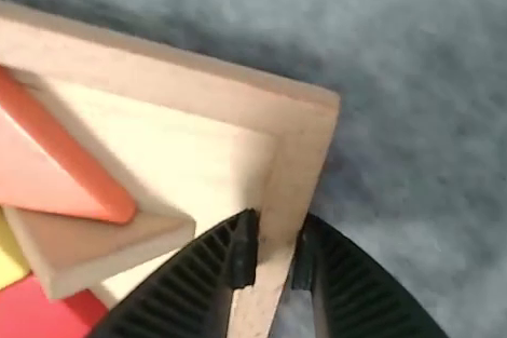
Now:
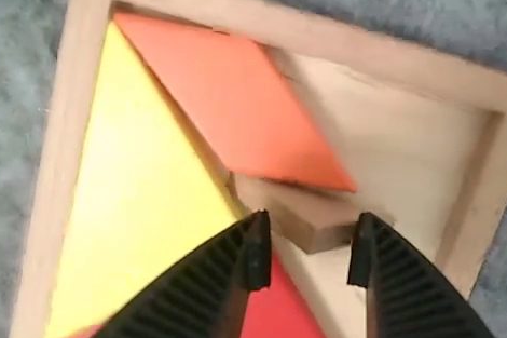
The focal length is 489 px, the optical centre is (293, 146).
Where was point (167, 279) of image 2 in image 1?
on the gripper
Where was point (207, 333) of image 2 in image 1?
on the gripper
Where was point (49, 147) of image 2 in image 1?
out of view
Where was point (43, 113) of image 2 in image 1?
out of view
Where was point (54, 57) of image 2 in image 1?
out of view
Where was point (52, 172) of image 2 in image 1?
out of view
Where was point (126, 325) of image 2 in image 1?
on the gripper
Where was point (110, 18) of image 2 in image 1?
out of view
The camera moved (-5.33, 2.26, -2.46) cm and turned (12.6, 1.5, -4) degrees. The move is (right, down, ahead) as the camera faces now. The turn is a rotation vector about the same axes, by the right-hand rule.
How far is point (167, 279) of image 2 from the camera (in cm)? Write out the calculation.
In image 1: it moves with the camera, so can't triangulate
Depth by eye ~ 10.0 cm
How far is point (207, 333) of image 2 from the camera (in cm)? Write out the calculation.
In image 1: it moves with the camera, so can't triangulate
Depth by eye ~ 8.8 cm
